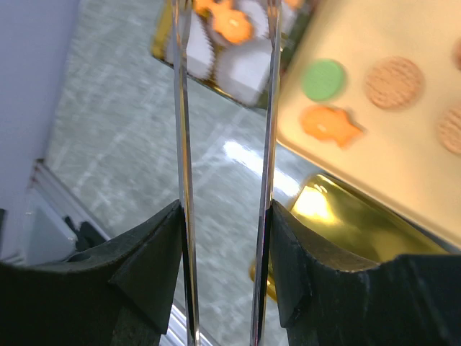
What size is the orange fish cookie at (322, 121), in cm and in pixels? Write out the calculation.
Actual size: about 6.4 cm
Edges: (302, 114), (359, 135)
Size in pixels = sqrt((359 - 302)^2 + (135 - 114)^2) = 61 px
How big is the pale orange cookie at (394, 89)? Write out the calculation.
Actual size: about 4.8 cm
Edges: (394, 57), (394, 108)
Size in pixels = 108 - 57 = 51 px
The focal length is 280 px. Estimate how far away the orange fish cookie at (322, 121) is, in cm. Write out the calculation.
Distance from the camera = focal length * actual size / size in pixels = 280 * 6.4 / 61 = 29.4 cm
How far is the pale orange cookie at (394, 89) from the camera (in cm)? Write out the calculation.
Distance from the camera = focal length * actual size / size in pixels = 280 * 4.8 / 51 = 26.4 cm
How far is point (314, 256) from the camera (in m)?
0.075
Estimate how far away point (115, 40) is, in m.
0.464
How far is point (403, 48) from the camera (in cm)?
27.1
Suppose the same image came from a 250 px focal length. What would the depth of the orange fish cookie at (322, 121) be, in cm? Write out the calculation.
Distance from the camera = focal length * actual size / size in pixels = 250 * 6.4 / 61 = 26.2 cm
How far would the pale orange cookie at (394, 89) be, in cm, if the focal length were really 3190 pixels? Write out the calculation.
Distance from the camera = focal length * actual size / size in pixels = 3190 * 4.8 / 51 = 300.2 cm
